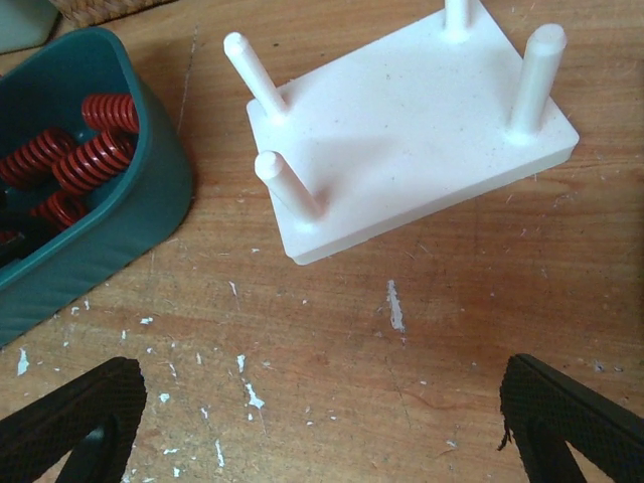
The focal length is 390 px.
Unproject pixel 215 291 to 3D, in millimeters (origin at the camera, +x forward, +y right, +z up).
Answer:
(238, -63, -32)

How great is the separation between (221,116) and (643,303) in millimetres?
273

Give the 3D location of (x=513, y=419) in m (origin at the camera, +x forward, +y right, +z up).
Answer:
(0.090, 0.045, -0.042)

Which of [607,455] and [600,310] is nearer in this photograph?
[607,455]

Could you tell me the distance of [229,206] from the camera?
0.257 m

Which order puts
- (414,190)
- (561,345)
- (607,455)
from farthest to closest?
(414,190) → (561,345) → (607,455)

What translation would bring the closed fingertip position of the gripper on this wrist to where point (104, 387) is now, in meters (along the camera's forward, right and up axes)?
(-0.016, -0.045, 0.002)

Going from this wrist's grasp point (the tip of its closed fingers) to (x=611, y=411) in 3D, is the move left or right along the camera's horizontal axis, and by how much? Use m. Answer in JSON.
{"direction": "right", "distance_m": 0.047}

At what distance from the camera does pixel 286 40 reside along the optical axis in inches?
11.62

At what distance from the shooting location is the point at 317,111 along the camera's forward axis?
0.244 metres

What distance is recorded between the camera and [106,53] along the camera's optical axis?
27.1 cm

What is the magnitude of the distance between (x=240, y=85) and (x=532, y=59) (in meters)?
0.205

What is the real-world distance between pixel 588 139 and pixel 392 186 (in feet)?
0.343

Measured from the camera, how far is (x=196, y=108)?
0.299 meters

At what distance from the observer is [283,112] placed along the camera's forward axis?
24.7cm

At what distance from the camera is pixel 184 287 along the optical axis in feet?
0.808

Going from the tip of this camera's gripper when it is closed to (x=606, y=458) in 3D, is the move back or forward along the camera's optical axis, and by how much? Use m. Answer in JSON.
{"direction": "back", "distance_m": 0.035}

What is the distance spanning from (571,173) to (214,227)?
8.15 inches

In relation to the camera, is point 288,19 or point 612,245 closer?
point 612,245

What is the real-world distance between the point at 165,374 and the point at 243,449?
0.065 meters

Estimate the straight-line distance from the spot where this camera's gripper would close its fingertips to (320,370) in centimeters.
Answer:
11.3

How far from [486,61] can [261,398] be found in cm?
22.4

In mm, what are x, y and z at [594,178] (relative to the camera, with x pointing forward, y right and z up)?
(195, 139, 31)

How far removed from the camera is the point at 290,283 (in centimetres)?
22.5

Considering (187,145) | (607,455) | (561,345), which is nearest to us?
(607,455)

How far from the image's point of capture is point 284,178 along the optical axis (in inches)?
6.74

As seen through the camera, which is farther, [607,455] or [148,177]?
[148,177]
